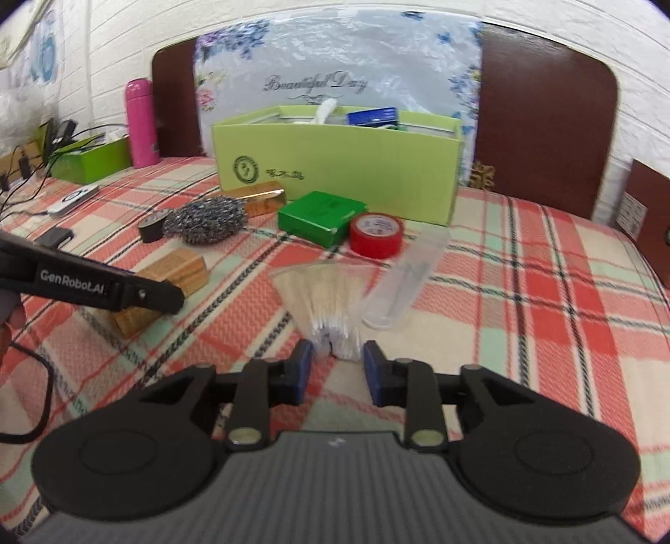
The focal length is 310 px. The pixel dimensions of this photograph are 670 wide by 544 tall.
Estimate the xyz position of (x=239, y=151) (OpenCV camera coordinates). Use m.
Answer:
(-0.109, -0.136, 0.321)

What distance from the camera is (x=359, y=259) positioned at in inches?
9.75

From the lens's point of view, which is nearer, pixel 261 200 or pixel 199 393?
pixel 199 393

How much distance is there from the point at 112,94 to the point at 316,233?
0.802 m

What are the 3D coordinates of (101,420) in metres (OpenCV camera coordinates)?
(-0.053, 0.034, 0.050)

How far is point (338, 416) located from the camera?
0.455ft

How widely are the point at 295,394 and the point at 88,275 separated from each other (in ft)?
0.335

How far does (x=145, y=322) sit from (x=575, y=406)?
0.905 feet

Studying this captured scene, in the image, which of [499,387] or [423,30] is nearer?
[499,387]

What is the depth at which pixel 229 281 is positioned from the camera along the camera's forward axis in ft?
0.723

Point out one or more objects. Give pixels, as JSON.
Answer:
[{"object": "clear plastic case", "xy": [404, 280]}]

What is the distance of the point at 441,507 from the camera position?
0.037m

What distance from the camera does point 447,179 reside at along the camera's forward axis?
26.0 cm

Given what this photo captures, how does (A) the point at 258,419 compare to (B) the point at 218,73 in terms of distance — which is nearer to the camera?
(A) the point at 258,419

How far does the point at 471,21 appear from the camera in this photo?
276 mm

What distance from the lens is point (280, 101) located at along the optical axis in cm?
43.4

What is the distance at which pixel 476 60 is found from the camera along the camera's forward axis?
0.996 ft

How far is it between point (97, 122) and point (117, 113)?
14.0cm
